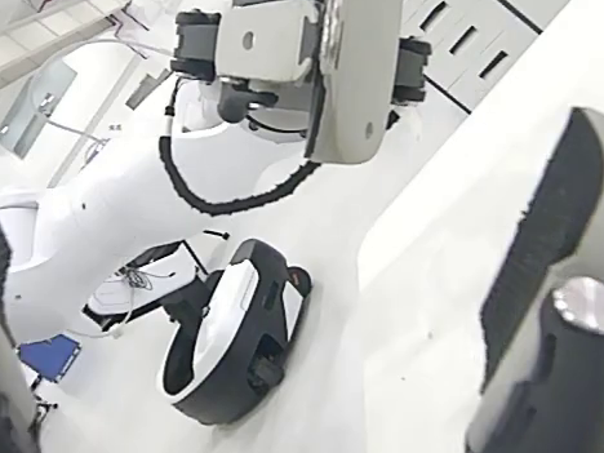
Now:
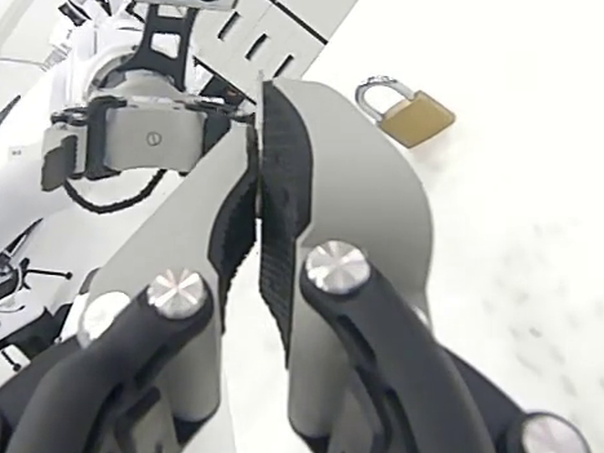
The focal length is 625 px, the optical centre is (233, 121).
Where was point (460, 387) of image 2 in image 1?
on the gripper
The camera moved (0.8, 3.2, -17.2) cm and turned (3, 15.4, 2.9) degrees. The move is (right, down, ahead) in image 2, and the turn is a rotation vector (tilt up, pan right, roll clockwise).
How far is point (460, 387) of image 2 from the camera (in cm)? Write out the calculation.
Match in image 1: it moves with the camera, so can't triangulate
Depth by eye ≈ 7.3 cm
